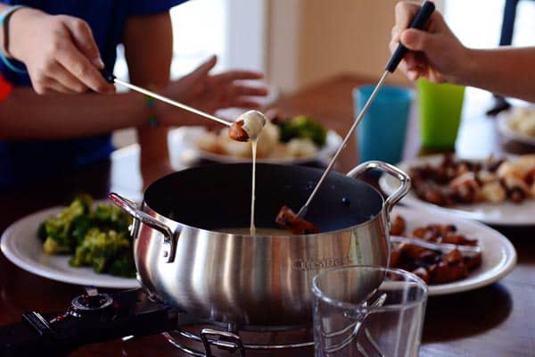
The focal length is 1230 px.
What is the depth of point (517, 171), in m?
1.59
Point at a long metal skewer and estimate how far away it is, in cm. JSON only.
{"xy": [341, 145], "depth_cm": 118.9}
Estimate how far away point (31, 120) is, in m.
1.60
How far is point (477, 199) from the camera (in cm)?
154.2
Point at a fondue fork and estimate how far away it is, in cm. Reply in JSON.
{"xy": [162, 98], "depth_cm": 117.2}
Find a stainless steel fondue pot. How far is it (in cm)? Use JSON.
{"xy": [254, 261], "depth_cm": 104.6}
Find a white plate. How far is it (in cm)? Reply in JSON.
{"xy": [193, 152], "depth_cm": 174.1}
